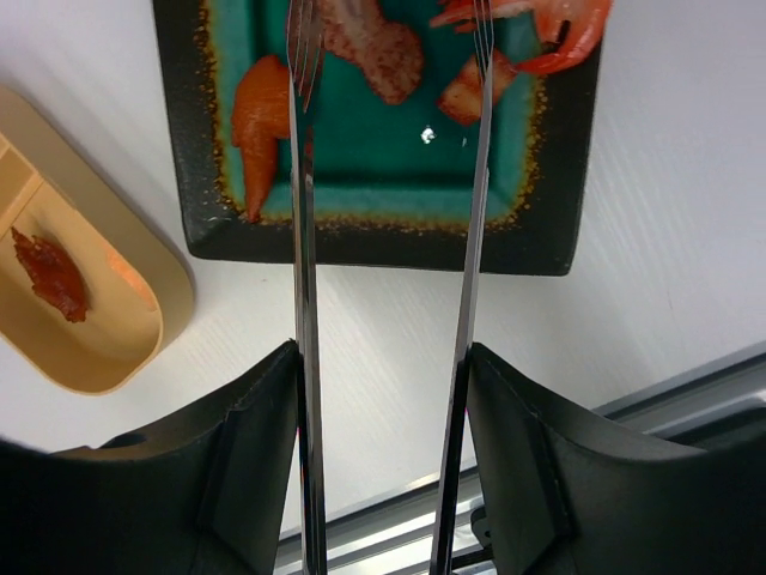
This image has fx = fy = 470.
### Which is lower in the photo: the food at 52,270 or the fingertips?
the fingertips

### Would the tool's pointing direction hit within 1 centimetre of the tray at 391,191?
no

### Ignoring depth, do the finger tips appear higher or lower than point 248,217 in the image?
lower

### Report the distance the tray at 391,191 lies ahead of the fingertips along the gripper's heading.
approx. 11.7 centimetres

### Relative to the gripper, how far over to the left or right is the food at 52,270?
20.3 centimetres left

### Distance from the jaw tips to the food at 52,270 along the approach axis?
approx. 11.2 centimetres

